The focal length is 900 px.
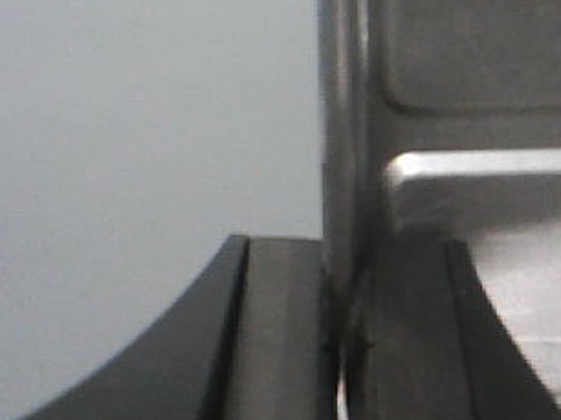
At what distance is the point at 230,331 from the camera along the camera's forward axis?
0.331 feet

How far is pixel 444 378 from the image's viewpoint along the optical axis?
9.0 cm

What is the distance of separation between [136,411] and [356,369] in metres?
0.03

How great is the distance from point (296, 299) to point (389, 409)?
0.03 meters

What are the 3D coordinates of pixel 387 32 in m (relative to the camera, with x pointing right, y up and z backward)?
(0.015, 0.025, -0.126)

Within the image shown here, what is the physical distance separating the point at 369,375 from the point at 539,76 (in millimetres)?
59

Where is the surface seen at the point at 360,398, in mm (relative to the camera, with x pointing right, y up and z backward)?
(8, -19, -96)

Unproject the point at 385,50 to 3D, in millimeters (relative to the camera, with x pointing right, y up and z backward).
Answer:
(15, 23, -127)

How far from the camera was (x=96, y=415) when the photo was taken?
8.0cm

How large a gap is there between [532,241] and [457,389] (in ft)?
0.18

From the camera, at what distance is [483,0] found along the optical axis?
0.12 meters

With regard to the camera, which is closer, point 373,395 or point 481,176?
point 373,395

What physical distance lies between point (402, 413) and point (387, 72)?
5.8cm

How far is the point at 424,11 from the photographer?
12.5 cm

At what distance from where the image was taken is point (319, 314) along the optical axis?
0.357ft

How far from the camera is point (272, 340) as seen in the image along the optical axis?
10.3cm

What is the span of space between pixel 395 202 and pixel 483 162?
0.01 meters

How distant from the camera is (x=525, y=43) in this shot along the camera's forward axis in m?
0.13

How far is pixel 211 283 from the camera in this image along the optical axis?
0.11m
